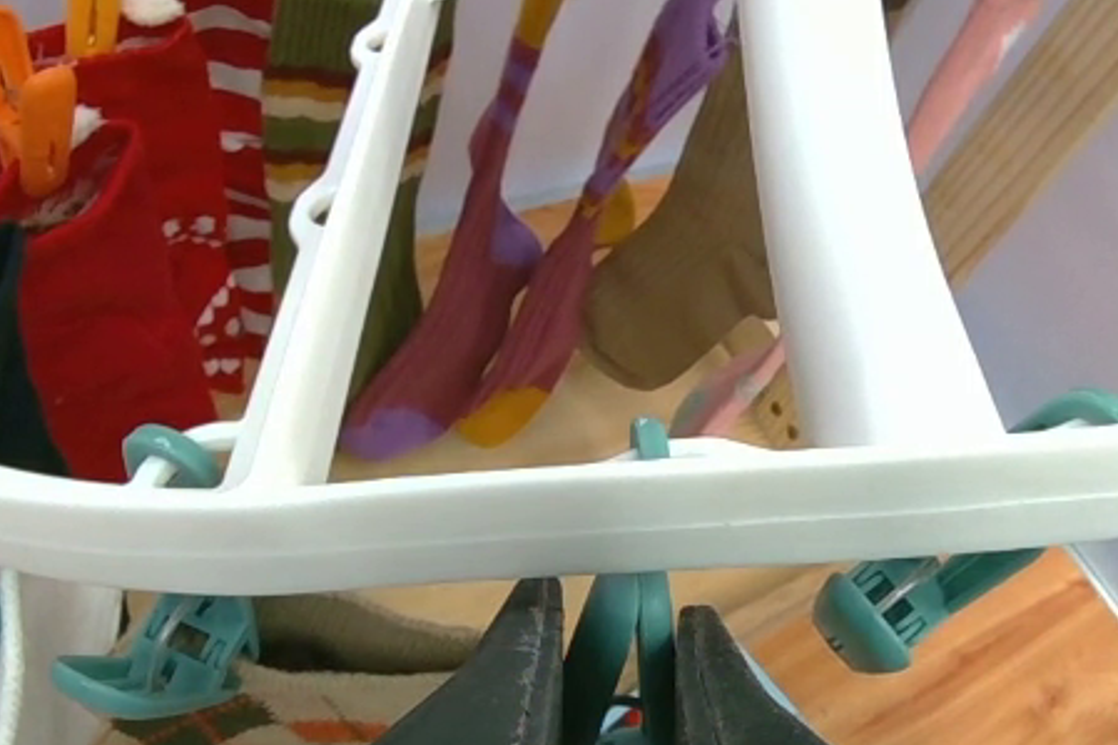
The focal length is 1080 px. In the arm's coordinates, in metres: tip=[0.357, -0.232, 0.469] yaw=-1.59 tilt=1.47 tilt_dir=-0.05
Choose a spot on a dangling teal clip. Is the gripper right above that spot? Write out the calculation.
Dangling teal clip: at (633, 738)
Spot straight below the gripper: (624, 617)
Error right in the picture ≈ 0.000 m
Error up in the picture ≈ -0.019 m
Picture right, in the arm's axes = (cos(yaw), sin(yaw)) = (cos(-1.59), sin(-1.59)) = (-0.019, -1.000)
Picture up, in the arm's axes = (-sin(yaw), cos(yaw)) = (1.000, -0.019)
Move = error right · picture right + error up · picture up = 0.000 · (-0.019, -1.000) + (-0.019) · (1.000, -0.019) = (-0.019, 0.000) m
Target = tip + move = (0.357, -0.232) + (-0.019, 0.000) = (0.338, -0.232) m
Length of the move = √((-0.019)² + 0.000²) = 0.019 m
Lined up (within 0.02 m)? 0.019 < 0.02, so yes
